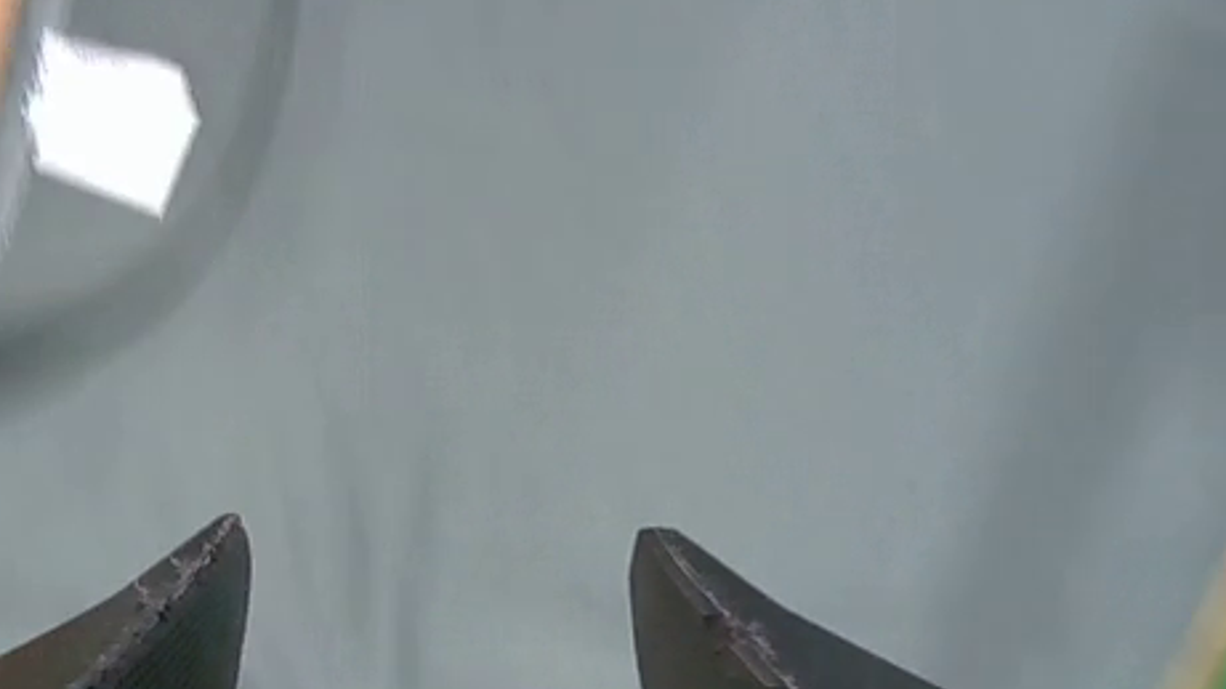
check: width of the small white tag < 7 centimeters?
A) No
B) Yes
B)

Depth-wise, the small white tag or the dark grey-olive t-shirt: which comes first?
A) the small white tag
B) the dark grey-olive t-shirt
A)

